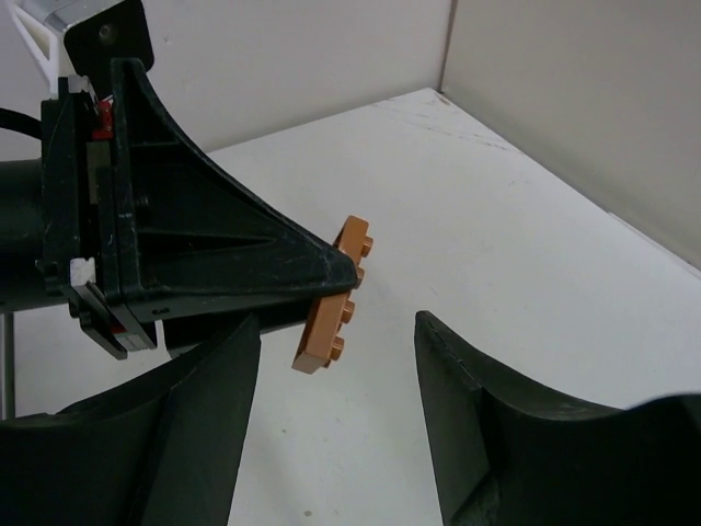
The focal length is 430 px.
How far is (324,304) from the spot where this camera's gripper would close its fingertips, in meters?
0.021

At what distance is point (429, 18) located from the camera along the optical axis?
0.718 metres

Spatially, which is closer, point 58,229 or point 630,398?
point 58,229

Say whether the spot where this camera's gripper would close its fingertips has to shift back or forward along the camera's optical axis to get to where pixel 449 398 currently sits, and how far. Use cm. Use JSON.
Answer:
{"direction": "back", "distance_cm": 5.4}

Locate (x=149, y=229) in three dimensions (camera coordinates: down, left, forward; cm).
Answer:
(-1.2, 6.7, 14.1)

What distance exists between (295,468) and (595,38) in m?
0.588

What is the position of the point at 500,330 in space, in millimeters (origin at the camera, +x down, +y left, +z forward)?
(66, -152, 445)

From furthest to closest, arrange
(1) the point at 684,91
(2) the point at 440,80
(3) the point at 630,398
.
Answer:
(2) the point at 440,80
(1) the point at 684,91
(3) the point at 630,398

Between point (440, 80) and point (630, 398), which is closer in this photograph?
point (630, 398)

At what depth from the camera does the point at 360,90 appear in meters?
0.751

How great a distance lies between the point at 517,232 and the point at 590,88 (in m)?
0.213

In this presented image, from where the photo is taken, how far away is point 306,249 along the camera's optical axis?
0.167 m

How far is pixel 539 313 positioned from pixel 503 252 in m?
0.091

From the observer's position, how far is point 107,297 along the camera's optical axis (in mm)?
127

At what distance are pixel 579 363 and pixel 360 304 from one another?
226 millimetres

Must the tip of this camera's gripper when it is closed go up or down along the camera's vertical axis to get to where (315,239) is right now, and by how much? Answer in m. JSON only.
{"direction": "up", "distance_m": 0.030}

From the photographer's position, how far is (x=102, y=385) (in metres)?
0.418

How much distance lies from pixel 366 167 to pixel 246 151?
0.625 ft

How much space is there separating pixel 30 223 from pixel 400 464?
1.049 feet

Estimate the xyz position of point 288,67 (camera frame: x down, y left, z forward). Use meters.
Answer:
(-0.306, 0.099, 0.663)

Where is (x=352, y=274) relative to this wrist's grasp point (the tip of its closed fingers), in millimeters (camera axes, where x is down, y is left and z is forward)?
(-16, -5, 21)

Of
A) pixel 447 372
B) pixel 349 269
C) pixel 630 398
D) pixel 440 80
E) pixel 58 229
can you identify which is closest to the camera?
pixel 447 372

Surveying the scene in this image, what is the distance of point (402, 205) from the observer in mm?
577

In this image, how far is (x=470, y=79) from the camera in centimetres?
74.4

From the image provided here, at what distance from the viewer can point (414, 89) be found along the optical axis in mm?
803

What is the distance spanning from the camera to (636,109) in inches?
20.10
